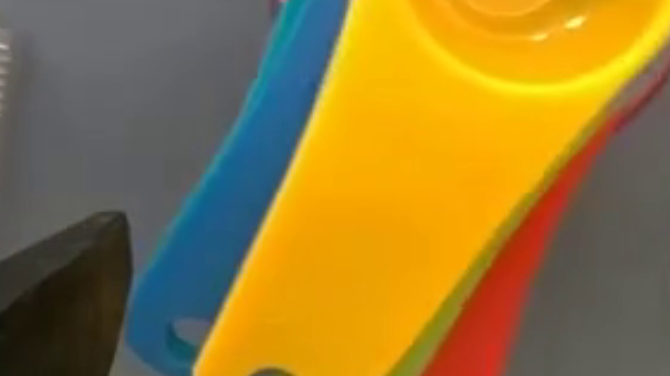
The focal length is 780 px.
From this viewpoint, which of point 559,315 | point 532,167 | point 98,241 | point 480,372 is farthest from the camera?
point 559,315

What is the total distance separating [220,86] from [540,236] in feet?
0.33

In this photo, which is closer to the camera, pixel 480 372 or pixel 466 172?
pixel 466 172

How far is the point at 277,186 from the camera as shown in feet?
0.44

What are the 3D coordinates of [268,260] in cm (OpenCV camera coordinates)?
(-1.1, 1.2, 13.6)

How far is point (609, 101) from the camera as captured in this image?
130 millimetres

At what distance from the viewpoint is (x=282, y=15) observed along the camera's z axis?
133 millimetres

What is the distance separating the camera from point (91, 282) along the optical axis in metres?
0.09

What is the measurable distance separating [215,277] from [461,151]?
0.162 ft

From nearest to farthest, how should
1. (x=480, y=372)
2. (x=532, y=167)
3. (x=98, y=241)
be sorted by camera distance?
1. (x=98, y=241)
2. (x=532, y=167)
3. (x=480, y=372)

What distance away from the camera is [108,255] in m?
0.10

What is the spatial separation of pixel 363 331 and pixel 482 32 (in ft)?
0.18

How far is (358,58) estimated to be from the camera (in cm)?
12.7

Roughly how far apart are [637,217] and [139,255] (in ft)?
0.43

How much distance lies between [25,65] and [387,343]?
0.13m

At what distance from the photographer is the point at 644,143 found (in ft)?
0.67

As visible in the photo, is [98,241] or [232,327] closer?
[98,241]

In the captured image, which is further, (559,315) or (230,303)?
(559,315)

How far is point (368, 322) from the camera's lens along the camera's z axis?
139 mm

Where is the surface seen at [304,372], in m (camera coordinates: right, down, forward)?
(-0.005, 0.033, 0.143)

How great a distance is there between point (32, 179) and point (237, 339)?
4.04 inches

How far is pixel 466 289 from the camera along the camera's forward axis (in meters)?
0.14

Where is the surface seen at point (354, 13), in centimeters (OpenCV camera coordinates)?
(0.3, -2.9, 12.6)
